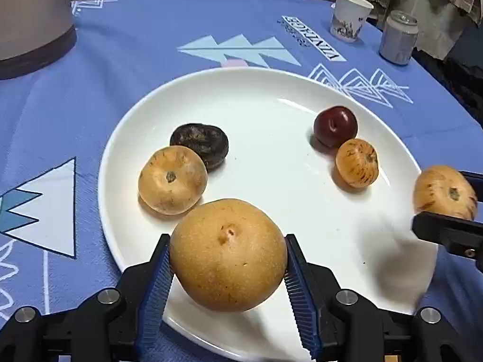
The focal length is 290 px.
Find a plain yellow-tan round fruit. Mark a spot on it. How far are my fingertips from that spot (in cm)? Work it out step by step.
Where the fingertips would meet: pixel (228, 243), depth ≈ 13.1 cm
Plain yellow-tan round fruit: pixel (228, 256), depth ≈ 9.6 cm
Ahead = object depth - fingertip depth = 9.6 - 13.1 = -3.5 cm
Right of the fingertips ≈ 0.0 cm
Down from the fingertips ≈ -0.5 cm
Straight-line distance = √(ahead² + right² + down²) = √((-3.5)² + 0.0² + (-0.5)²) = 3.5 cm
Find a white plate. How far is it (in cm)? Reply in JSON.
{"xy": [360, 235], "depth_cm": 20.3}
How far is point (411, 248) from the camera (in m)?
0.186
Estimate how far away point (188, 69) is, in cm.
32.9
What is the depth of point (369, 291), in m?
0.171
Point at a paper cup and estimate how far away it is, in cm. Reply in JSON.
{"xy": [352, 10], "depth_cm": 42.5}
